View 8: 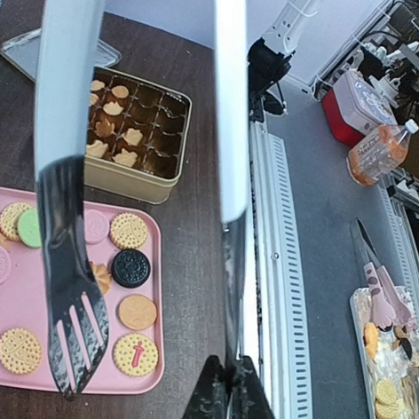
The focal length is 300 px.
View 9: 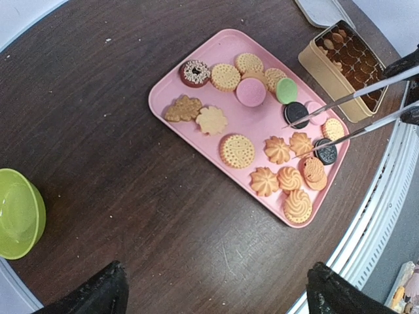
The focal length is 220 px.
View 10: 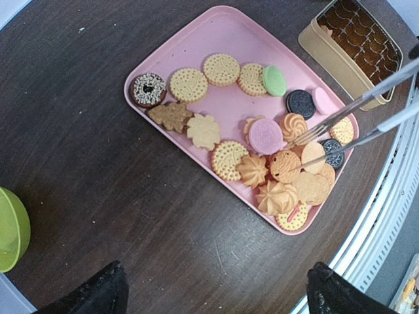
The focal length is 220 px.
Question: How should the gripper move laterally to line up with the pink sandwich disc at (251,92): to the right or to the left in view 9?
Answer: right

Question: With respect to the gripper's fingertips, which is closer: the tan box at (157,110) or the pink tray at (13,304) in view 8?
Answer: pink tray

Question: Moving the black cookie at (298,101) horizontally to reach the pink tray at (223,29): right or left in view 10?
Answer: left

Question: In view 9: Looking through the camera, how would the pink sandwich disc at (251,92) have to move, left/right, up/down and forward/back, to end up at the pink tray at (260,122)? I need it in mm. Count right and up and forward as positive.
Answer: (15, -46, 9)

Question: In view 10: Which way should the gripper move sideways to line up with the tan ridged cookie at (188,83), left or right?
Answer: left

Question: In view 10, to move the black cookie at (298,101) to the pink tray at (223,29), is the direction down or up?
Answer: up

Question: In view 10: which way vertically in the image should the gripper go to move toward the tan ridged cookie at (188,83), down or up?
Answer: up

